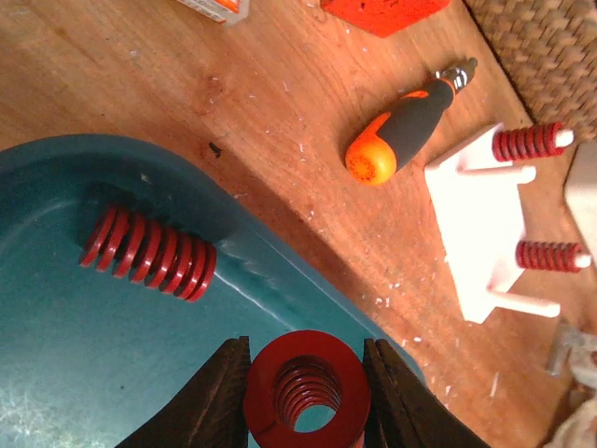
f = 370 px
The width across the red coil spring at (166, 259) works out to 24 millimeters.
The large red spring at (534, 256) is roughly 27 millimeters across.
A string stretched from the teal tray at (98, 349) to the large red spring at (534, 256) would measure 381 millimeters.
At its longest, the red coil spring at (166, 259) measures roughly 51 millimeters.
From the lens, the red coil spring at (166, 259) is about 153 millimeters away.
